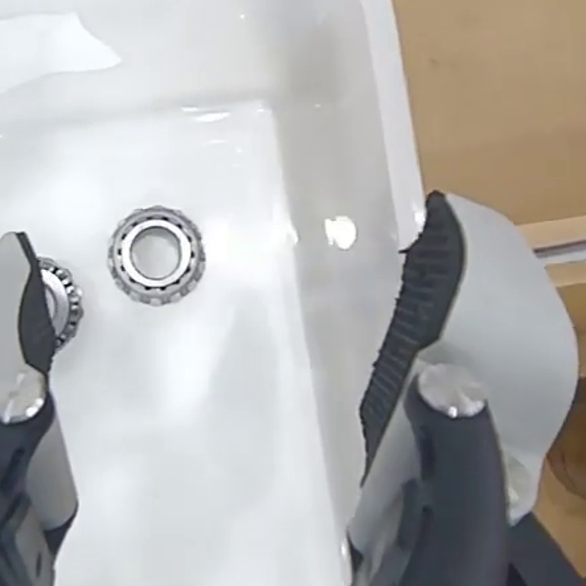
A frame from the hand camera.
the ribbed steel roller bearing width across ... 0.036 m.
camera depth of the ribbed steel roller bearing ... 0.248 m.
